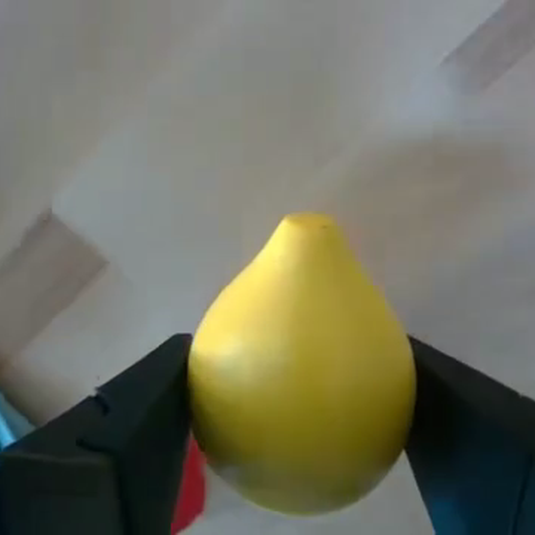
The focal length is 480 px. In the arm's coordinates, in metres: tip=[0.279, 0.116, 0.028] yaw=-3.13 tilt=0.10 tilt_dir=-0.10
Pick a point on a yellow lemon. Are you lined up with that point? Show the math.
Yellow lemon: pixel (302, 364)
Spot straight below the gripper: (291, 356)
Error right in the picture ≈ 0.002 m
Error up in the picture ≈ 0.014 m
Picture right, in the arm's axes = (cos(yaw), sin(yaw)) = (cos(-3.13), sin(-3.13)) = (-1.000, -0.012)
Picture up, in the arm's axes = (-sin(yaw), cos(yaw)) = (0.012, -1.000)
Move = error right × picture right + error up × picture up = 0.002 × (-1.000, -0.012) + 0.014 × (0.012, -1.000) = (-0.002, -0.014) m
Target = tip + move = (0.279, 0.116) + (-0.002, -0.014) = (0.277, 0.102) m
Length of the move = √((-0.002)² + (-0.014)²) = 0.014 m
Lined up (within 0.02 m)? 0.014 < 0.02, so yes
